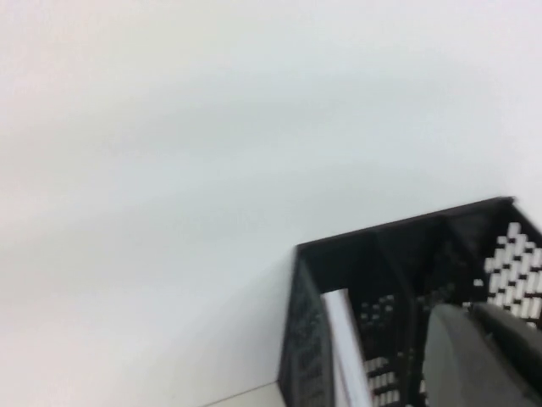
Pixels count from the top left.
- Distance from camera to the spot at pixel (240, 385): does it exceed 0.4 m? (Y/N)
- Y
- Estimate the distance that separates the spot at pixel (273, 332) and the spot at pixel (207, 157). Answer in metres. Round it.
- Estimated: 0.29 m.
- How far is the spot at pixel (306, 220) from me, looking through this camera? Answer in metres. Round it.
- It's roughly 0.49 m from the lens.
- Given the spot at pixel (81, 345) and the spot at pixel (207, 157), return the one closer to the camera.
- The spot at pixel (207, 157) is nearer.
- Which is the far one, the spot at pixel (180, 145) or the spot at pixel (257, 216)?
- The spot at pixel (257, 216) is deeper.
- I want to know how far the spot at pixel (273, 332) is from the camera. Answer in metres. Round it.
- I'd say 0.60 m.
